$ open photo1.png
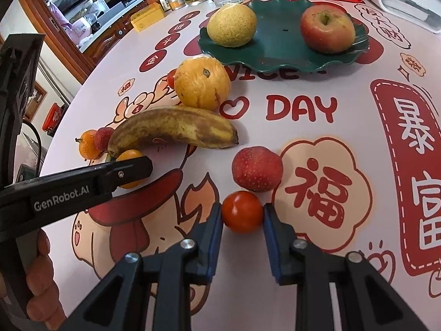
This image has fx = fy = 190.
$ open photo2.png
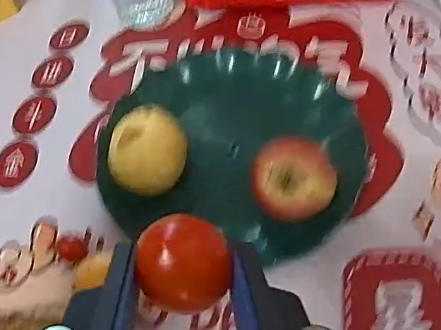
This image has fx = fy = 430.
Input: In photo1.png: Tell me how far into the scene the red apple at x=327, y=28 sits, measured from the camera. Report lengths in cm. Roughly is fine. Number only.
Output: 15
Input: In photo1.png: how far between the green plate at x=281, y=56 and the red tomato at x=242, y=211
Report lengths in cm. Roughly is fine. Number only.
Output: 18
